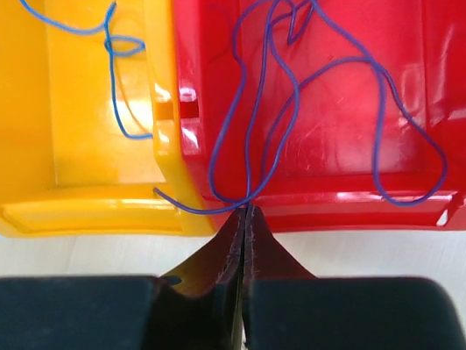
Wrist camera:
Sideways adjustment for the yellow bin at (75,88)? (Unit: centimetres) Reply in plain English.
10.8cm left, approximately.
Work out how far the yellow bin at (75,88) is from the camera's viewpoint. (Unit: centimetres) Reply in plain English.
The depth is 21.1cm.
